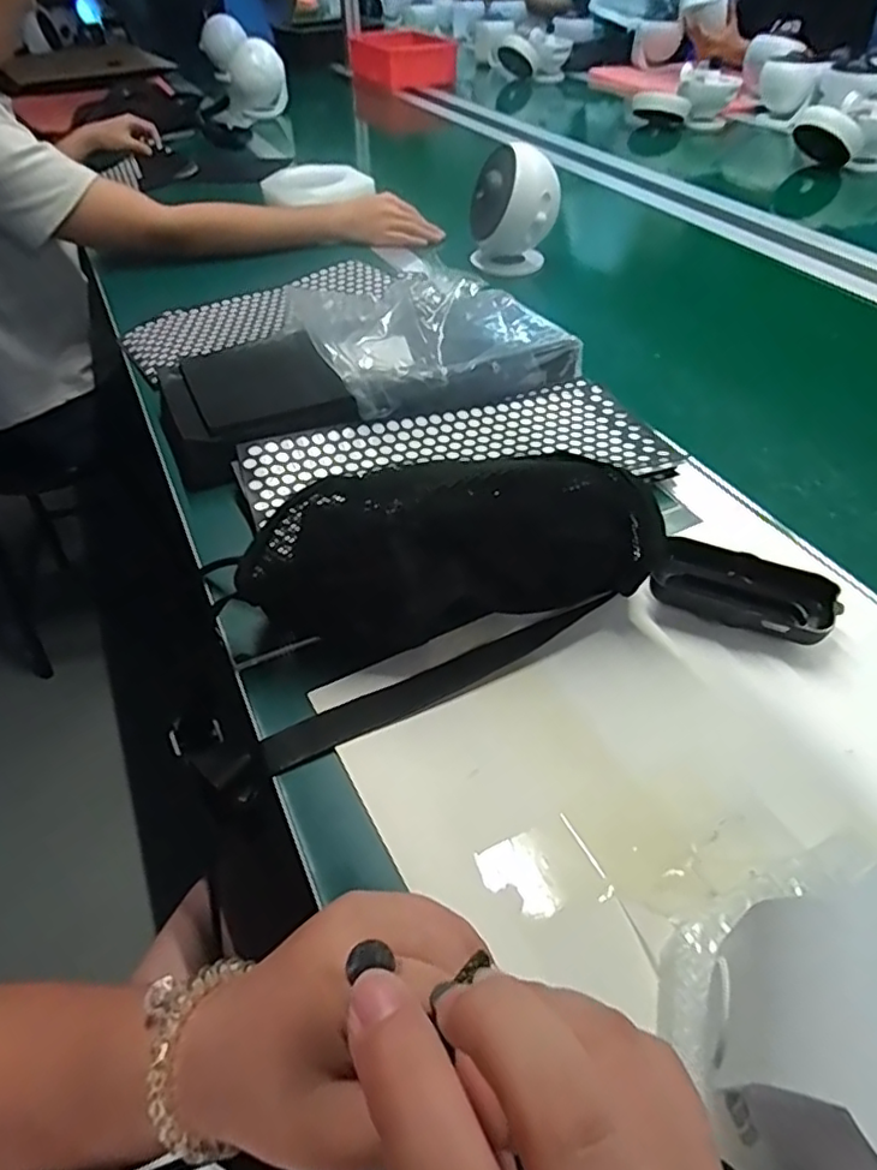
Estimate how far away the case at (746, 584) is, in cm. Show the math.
Edge pixels: (657, 568), (840, 614)
Actual span ≈ 12.1 cm
Span in pixels = √((840 − 657)² + (614 − 568)²) = 189 px
Focal length ≈ 680 px
Depth = focal length × actual span ÷ span in pixels = 680 × 12.1 ÷ 189 = 43.5 cm
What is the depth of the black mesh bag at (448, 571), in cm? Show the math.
Edge pixels: (239, 598), (654, 495)
Actual span ≈ 26.1 cm
Span in pixels = √((654 − 239)² + (598 − 495)²) = 428 px
Depth = focal length × actual span ÷ span in pixels = 680 × 26.1 ÷ 428 = 41.5 cm
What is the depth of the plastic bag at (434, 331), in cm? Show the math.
Edge pixels: (288, 294), (579, 375)
Actual span ≈ 27.9 cm
Span in pixels = √((579 − 288)² + (375 − 294)²) = 302 px
Depth = focal length × actual span ÷ span in pixels = 680 × 27.9 ÷ 302 = 62.8 cm
